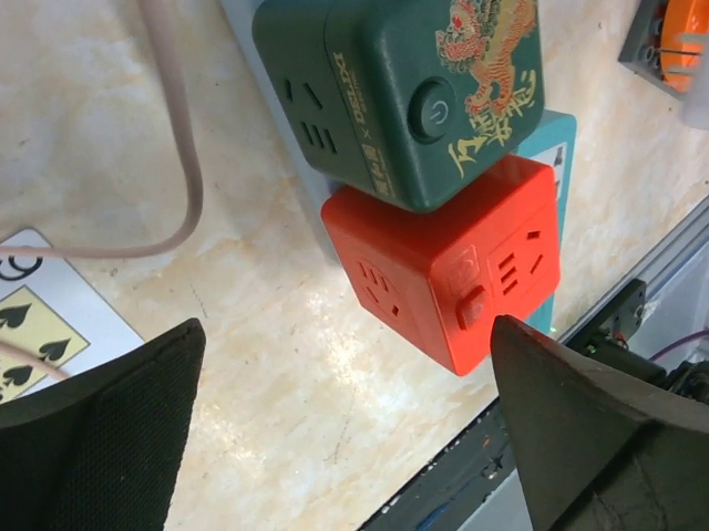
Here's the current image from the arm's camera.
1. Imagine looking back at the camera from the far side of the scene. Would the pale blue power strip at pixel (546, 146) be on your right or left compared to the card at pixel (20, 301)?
Left
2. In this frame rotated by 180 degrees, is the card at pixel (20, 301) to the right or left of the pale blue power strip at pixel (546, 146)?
Right
